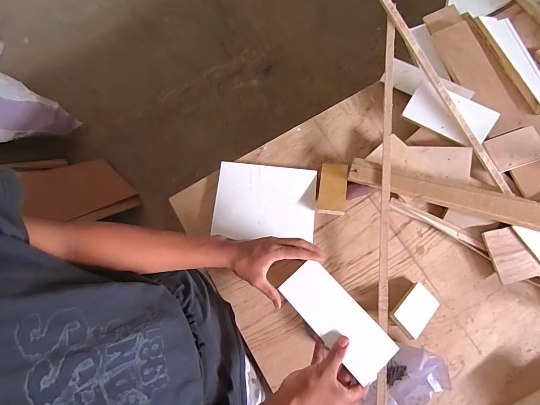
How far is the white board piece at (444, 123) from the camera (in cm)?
69.3
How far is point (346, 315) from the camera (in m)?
0.49
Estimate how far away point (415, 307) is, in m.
0.61
